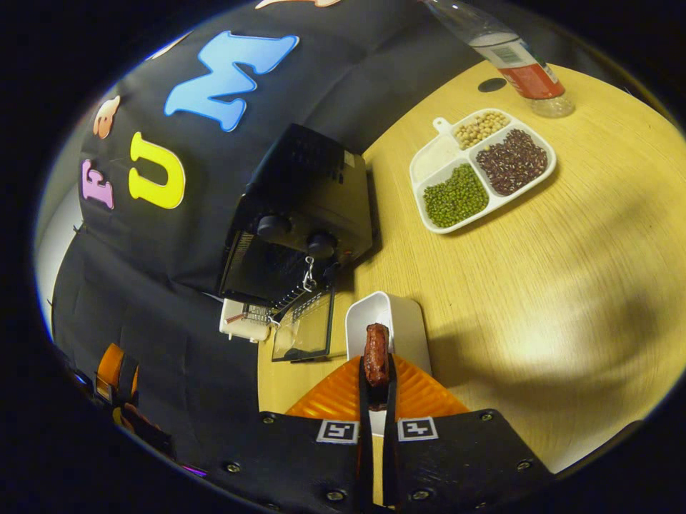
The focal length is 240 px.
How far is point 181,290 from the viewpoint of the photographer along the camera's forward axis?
2.931 ft

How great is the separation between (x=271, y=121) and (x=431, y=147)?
391 millimetres

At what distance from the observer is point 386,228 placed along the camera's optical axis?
305 mm

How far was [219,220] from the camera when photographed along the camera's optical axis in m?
0.696

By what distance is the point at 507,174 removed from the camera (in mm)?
148

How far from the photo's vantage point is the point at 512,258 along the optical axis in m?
0.140

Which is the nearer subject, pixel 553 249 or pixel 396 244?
pixel 553 249

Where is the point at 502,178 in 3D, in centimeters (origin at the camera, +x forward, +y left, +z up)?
(15.3, -13.6, 8.1)

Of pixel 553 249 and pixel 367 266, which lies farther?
pixel 367 266

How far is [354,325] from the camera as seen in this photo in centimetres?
23.0

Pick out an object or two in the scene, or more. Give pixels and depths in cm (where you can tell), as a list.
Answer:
- bottle (522, 68)
- food (376, 363): 10.6 cm
- small white dish (389, 320)

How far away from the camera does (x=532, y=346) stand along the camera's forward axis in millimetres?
104

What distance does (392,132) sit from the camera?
0.384 meters

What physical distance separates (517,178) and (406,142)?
0.787ft

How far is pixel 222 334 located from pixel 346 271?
1029 millimetres

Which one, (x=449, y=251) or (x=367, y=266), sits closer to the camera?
(x=449, y=251)

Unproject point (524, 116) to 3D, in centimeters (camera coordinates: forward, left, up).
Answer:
(13.6, -18.1, 17.4)

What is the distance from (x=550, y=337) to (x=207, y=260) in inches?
40.35
